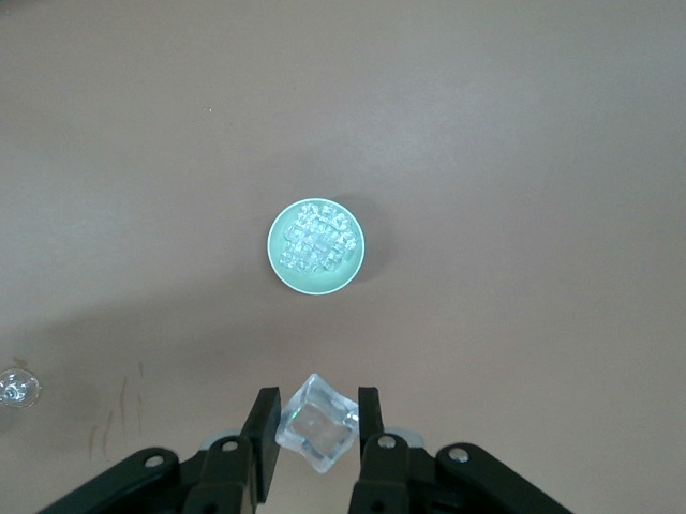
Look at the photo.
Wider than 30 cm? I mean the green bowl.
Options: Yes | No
No
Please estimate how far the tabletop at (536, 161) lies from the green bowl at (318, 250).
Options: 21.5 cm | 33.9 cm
33.9 cm
